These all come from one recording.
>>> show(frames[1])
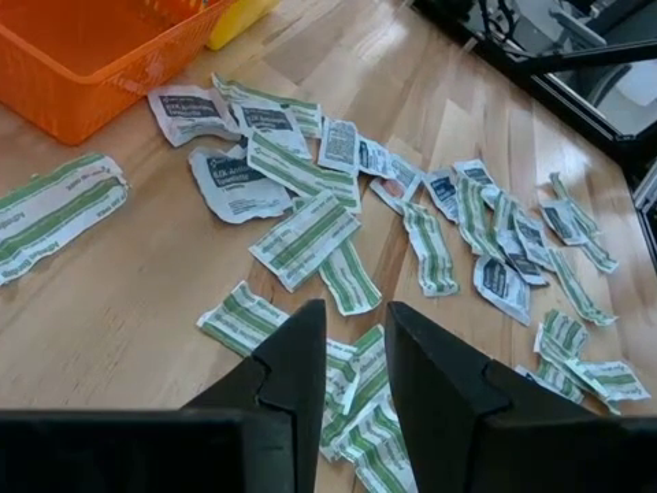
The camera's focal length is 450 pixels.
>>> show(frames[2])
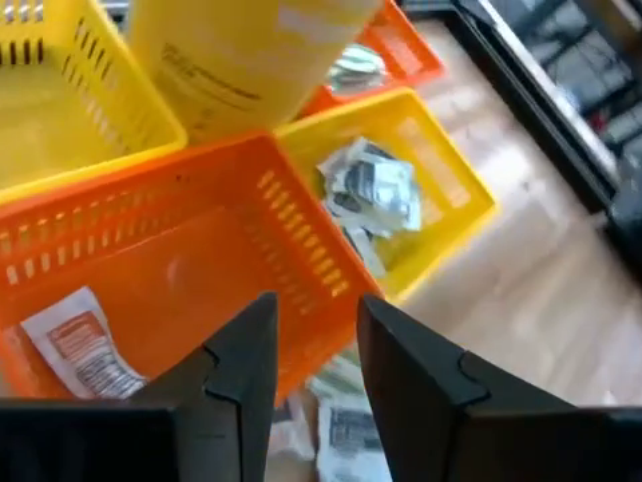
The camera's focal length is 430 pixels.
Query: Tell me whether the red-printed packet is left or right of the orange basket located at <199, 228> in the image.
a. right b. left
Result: b. left
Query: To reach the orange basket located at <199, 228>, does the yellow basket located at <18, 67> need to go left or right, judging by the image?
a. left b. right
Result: b. right
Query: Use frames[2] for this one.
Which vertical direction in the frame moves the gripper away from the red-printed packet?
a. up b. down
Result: a. up
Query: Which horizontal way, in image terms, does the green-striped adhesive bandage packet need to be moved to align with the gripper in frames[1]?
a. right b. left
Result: a. right
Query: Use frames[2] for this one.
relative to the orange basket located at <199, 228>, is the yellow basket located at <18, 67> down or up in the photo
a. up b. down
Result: a. up
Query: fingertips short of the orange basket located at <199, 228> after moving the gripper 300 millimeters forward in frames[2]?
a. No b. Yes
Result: a. No
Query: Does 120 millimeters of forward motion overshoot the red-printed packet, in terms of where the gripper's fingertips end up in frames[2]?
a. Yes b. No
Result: a. Yes
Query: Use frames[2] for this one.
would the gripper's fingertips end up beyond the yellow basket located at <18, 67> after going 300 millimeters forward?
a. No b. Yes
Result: b. Yes
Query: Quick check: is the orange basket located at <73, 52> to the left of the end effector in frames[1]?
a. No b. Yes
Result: b. Yes
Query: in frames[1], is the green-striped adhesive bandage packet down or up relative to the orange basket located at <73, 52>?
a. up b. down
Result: b. down
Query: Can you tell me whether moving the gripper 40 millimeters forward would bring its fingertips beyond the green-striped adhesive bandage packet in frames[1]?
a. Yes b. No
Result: b. No
